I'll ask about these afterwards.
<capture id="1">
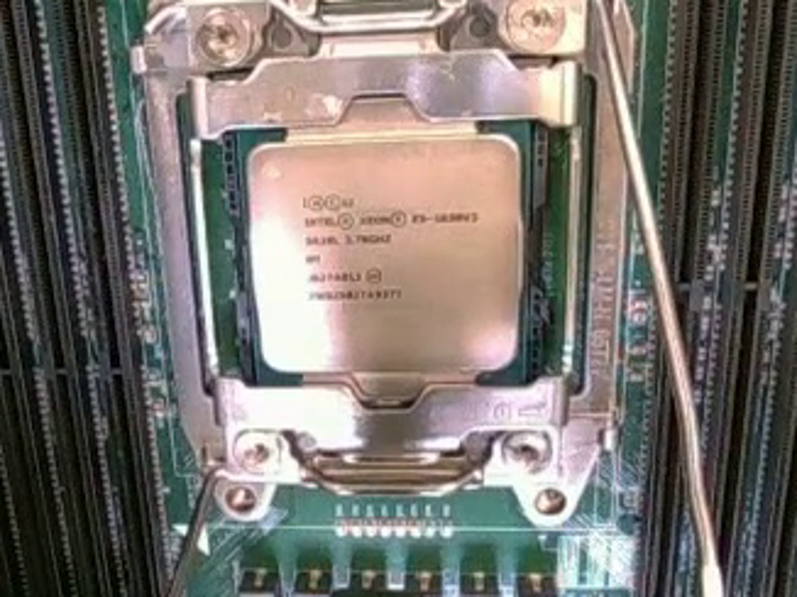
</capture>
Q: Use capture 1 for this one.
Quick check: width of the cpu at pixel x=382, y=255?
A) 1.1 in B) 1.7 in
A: B) 1.7 in
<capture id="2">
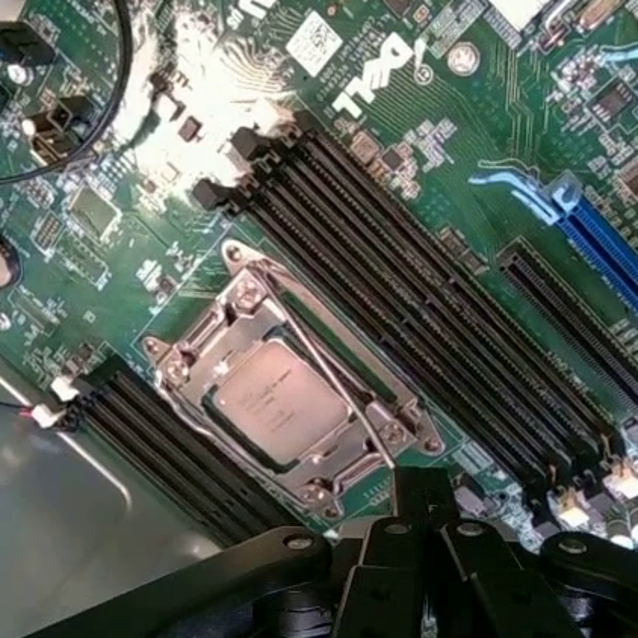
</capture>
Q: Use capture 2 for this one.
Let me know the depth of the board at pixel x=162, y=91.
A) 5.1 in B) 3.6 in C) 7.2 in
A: C) 7.2 in
